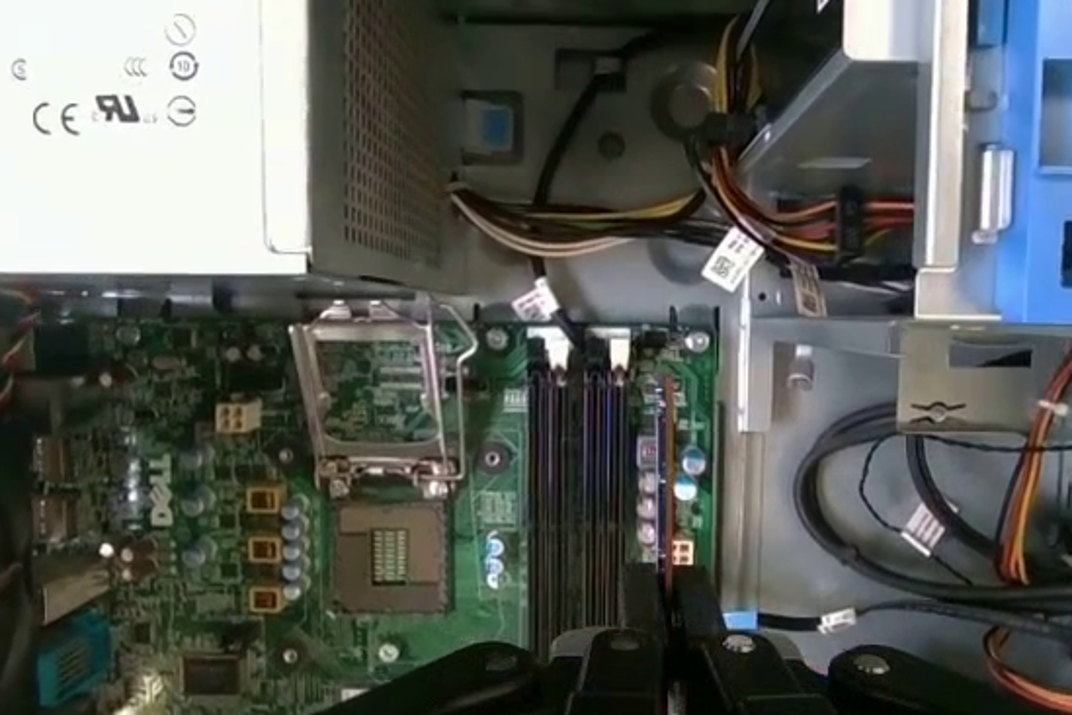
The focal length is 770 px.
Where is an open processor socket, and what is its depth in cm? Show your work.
Location: (387, 555)
Edges: (334, 557), (446, 557)
Size in pixels = 446 - 334 = 112 px
Real size ≈ 4.1 cm
Distance from the camera = focal length · real size / size in pixels = 770 · 4.1 / 112 = 28.2 cm
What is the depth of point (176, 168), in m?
0.132
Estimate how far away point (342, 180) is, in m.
0.150
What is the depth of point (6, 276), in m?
0.143
